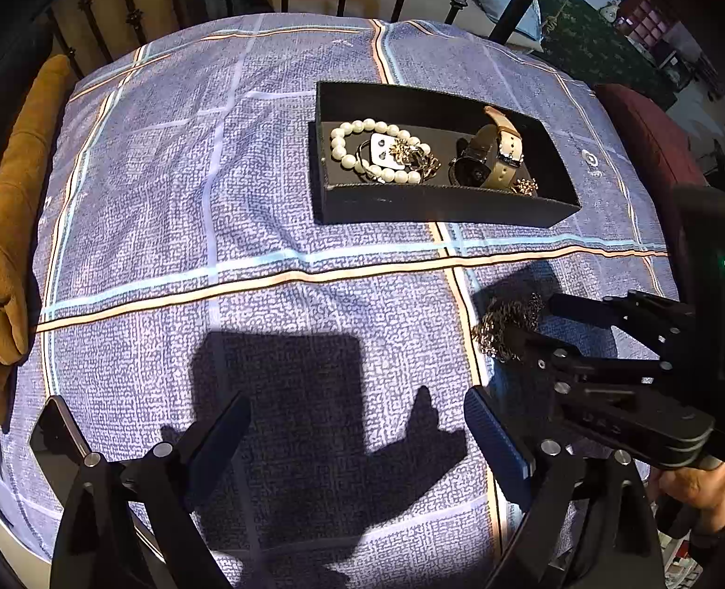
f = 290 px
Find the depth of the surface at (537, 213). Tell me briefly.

In this image, the depth of the surface at (537, 213) is roughly 186 mm.

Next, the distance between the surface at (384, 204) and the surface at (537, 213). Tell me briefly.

The straight-line distance between the surface at (384, 204) and the surface at (537, 213) is 125 mm.

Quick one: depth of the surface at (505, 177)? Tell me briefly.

The estimated depth of the surface at (505, 177) from the camera is 165 mm.

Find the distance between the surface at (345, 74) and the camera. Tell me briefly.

The camera sees the surface at (345, 74) at a depth of 215 mm.

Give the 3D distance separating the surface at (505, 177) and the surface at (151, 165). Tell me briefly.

As the crow flies, the surface at (505, 177) to the surface at (151, 165) is 258 mm.

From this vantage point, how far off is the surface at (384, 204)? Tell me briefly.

Measured from the camera, the surface at (384, 204) is 161 mm away.

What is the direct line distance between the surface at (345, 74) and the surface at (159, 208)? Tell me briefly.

Measured point to point, the surface at (345, 74) and the surface at (159, 208) are 203 mm apart.

